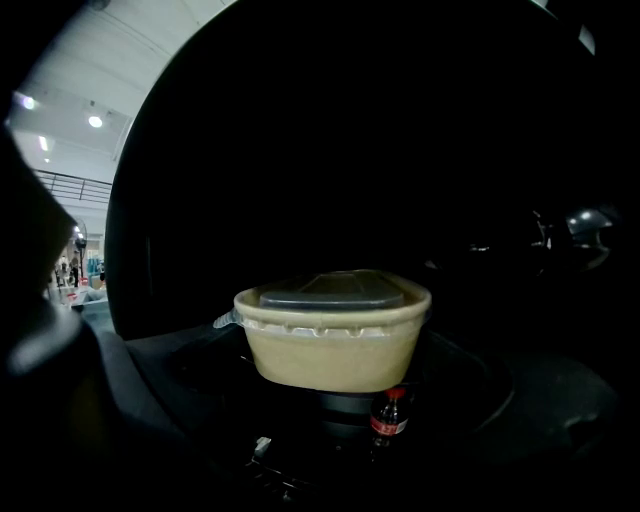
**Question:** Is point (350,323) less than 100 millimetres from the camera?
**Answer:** yes

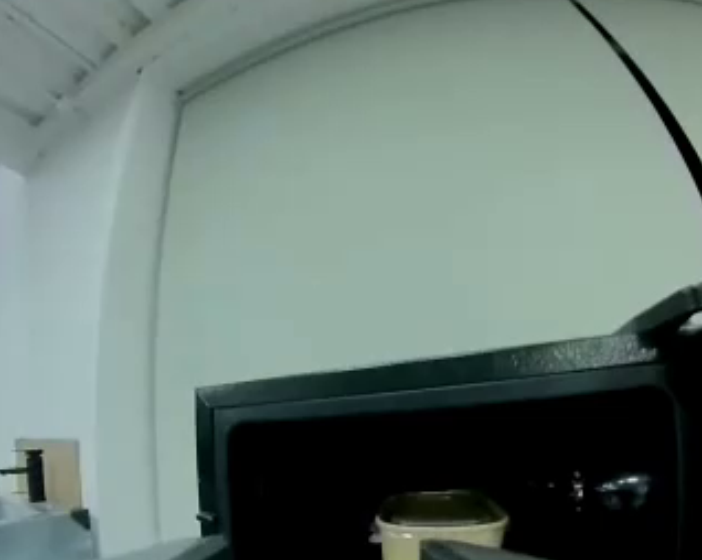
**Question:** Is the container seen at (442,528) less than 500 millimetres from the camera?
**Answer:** yes

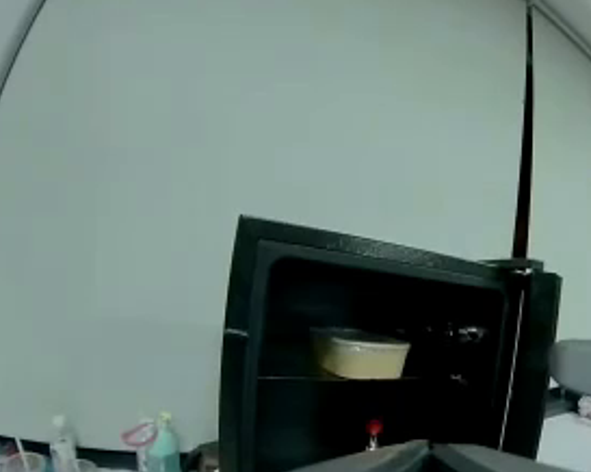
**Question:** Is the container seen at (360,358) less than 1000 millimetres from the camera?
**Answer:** yes

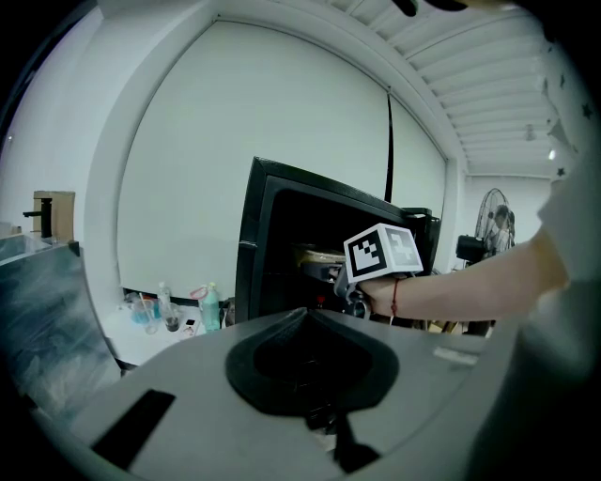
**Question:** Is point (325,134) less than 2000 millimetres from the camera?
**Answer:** yes

